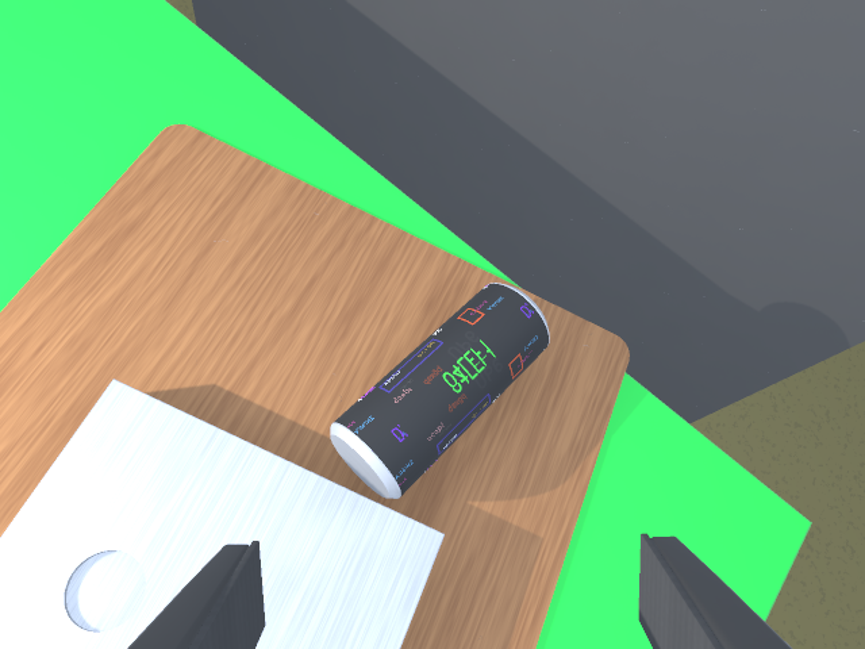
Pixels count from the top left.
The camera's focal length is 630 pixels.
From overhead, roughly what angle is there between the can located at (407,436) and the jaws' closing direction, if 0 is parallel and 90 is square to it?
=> 45 deg
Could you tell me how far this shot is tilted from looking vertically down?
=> 26 deg
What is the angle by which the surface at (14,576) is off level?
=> 0 deg
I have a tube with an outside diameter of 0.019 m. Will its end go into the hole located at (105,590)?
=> yes
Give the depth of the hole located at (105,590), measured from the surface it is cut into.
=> 0.003 m
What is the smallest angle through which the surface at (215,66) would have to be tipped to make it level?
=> 0 deg
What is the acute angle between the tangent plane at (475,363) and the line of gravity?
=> 79 deg
